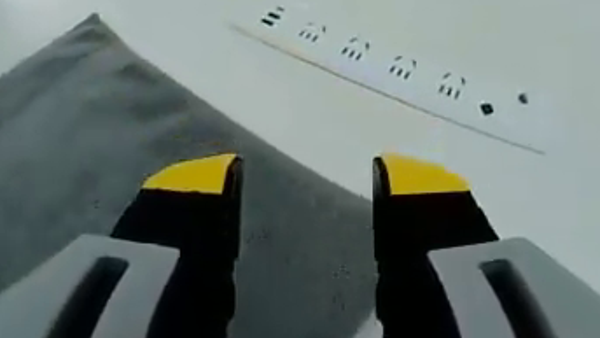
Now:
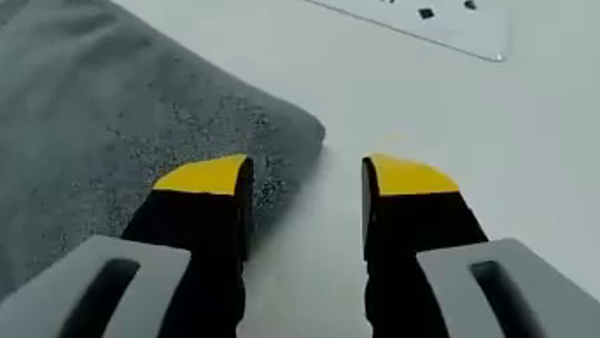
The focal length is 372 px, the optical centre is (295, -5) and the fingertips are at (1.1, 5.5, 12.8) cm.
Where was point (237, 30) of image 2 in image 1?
[314, 124]
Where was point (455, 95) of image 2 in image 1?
[507, 185]
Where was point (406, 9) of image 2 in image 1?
[469, 104]
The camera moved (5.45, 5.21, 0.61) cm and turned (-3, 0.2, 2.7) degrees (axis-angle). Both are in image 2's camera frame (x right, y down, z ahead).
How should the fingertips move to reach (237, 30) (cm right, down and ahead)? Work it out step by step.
Same point in image 1: (314, 124)
Lens distortion: small
Corrected for the turn = (314, 124) rotated by (3, -0.2, -2.7) degrees = (318, 102)
Disparity in x = 318 - 237 = 81 px
Pixels from centre = 318 - 295 = 23 px
Depth = (focal length * move right - pixels from centre * move ahead) / disparity = (372 * 5.45 - 23 * 0.61) / 81 = (2027.4 - 14.03) / 81 = 2013.37 / 81 = 24.9 cm
Right of the camera = (x - centre x) * depth / focal length = (237 - 295) * 24.9 / 372 = -3.9 cm
Down from the camera = (y - centre y) * depth / focal length = (30 - (-5)) * 24.9 / 372 = 2.3 cm
Offset = (right, down, depth) - fingertips = (-3.9, 2.3, 24.9) - (1.1, 5.5, 12.8) = (-5.0, -3.2, 12.1) cm
Would closing now pinch that exact spot? no
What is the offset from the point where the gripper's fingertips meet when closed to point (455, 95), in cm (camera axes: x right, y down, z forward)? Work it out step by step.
Same point in image 1: (507, 185)
Lens distortion: too large to triangulate
Depth by eye ≈ 18.5 cm
Right of the camera ≈ 8.7 cm
Down from the camera ≈ 5.5 cm
Offset = (right, down, depth) - fingertips = (8.7, 5.5, 18.5) - (1.1, 5.5, 12.8) = (7.6, 0.0, 5.7) cm
Would closing now pinch that exact spot? no
